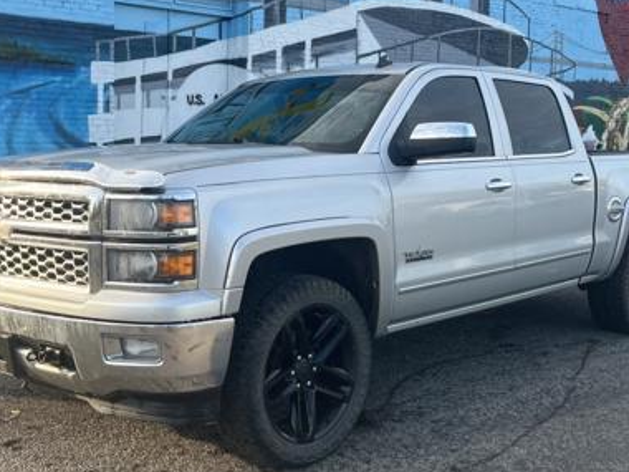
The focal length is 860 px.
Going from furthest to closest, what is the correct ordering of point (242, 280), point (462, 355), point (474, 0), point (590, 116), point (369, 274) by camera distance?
point (590, 116)
point (474, 0)
point (462, 355)
point (369, 274)
point (242, 280)

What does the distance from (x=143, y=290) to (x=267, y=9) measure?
9.36m

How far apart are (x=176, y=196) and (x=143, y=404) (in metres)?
0.88

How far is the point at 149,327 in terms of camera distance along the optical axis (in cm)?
339

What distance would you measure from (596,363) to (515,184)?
1.53 m

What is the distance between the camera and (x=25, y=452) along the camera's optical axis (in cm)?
410

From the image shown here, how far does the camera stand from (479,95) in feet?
17.3

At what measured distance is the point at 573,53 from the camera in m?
17.1

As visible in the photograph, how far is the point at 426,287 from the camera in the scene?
463 centimetres

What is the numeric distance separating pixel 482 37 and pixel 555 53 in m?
2.15

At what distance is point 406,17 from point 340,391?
1078cm

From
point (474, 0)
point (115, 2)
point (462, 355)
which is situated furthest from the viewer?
point (474, 0)

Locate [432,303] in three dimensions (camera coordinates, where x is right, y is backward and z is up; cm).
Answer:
(64, -475, -37)

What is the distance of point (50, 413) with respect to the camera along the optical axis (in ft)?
15.1

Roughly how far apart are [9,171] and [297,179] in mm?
1304

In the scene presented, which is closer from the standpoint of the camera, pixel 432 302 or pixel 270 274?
pixel 270 274

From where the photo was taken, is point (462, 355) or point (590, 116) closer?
point (462, 355)

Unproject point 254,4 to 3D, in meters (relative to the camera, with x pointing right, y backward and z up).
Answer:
(-0.85, -12.04, 3.25)

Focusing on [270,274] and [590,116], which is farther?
[590,116]

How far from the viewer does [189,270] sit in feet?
11.4

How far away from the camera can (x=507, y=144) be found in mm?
5334

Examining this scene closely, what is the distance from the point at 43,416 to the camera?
457 cm

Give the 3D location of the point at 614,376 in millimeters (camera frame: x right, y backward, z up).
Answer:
(1929, -5636, -903)
